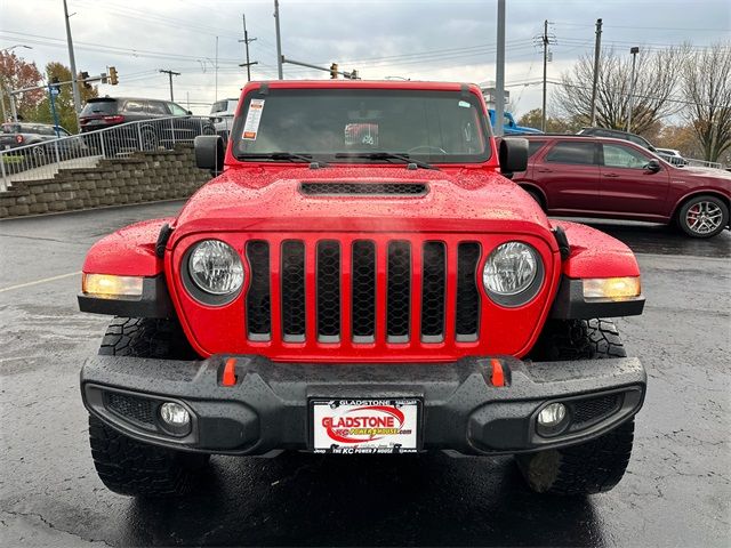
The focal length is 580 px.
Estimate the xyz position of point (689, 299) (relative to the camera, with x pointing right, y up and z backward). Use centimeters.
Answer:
(345, -27, -620)

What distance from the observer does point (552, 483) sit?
2.51m

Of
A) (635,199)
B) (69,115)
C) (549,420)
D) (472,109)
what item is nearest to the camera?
(549,420)

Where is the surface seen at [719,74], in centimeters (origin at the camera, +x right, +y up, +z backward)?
(2222, 1253, -3659)

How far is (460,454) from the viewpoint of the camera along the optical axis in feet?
7.00

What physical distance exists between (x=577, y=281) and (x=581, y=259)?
0.10 meters

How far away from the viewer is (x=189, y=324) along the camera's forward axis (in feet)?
7.21

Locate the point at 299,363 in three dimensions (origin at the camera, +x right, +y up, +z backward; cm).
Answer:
(-24, -33, -212)

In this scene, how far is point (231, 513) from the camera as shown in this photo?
249 centimetres

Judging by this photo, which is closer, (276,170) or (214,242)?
(214,242)

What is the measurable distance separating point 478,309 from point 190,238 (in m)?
1.08

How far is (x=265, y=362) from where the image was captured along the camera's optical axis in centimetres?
205

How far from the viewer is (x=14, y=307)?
19.0ft

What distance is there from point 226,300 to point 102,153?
573 inches

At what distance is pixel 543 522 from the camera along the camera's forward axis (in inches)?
96.1

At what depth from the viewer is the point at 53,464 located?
289 centimetres

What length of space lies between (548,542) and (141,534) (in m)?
1.64

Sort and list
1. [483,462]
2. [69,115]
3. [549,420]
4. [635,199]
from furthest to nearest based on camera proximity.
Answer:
[69,115], [635,199], [483,462], [549,420]

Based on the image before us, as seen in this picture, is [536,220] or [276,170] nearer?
[536,220]

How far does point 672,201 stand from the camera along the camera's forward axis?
32.4ft

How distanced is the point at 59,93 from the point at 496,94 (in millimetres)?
52858

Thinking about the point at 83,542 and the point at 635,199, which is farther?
the point at 635,199

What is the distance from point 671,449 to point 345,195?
222 centimetres
